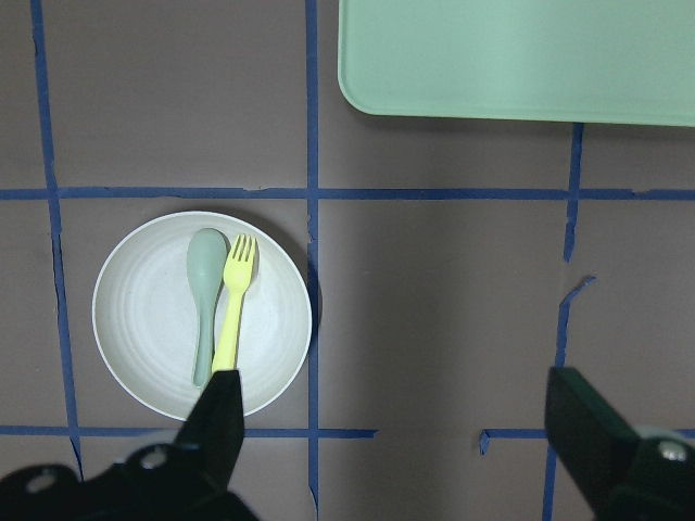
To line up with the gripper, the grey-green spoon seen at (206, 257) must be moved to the right in this image.
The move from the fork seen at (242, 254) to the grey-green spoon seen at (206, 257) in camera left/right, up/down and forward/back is 0.032 metres to the left, 0.003 metres down and 0.000 metres back.
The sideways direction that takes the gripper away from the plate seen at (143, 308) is right.
